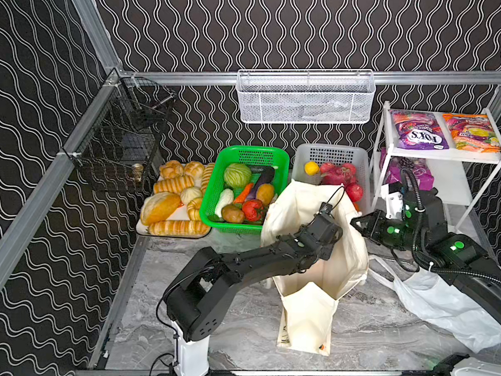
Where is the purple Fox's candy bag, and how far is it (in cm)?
(414, 130), 80.6 cm
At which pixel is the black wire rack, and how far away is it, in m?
(120, 152), 0.944 m
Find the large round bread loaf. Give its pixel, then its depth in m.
(155, 207), 1.044 m
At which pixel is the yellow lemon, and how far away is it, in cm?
(311, 168), 118.2 cm
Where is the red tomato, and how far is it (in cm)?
(249, 206), 103.4 cm
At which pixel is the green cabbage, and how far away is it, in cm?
(236, 175), 110.0 cm
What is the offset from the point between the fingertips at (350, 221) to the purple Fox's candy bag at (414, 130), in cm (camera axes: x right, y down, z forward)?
17.5, -23.3, 4.8
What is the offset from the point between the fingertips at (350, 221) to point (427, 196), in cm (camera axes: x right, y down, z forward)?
11.2, -5.6, -18.0
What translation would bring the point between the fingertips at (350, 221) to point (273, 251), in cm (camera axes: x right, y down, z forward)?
-17.7, 5.2, -14.1
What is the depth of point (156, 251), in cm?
100.8
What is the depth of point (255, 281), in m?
0.57
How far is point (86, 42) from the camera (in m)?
0.82
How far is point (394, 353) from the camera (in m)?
0.82
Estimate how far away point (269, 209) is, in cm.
76.5
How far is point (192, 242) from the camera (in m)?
1.03
